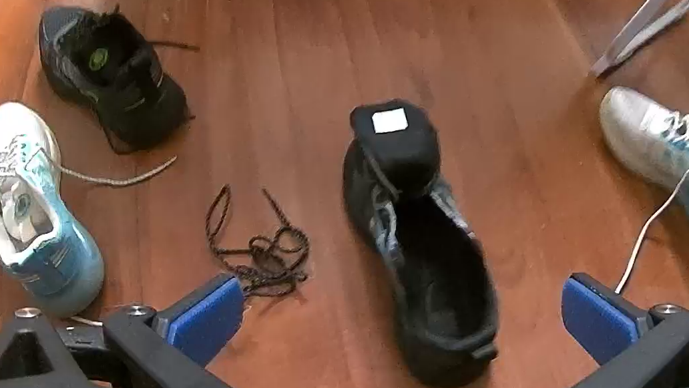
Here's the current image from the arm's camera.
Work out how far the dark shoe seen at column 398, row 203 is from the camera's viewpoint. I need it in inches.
18.1 in
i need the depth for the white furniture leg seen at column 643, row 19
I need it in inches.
22.1 in
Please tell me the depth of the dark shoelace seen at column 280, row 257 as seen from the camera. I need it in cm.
49.3 cm
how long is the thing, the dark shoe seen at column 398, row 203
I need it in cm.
28.8 cm
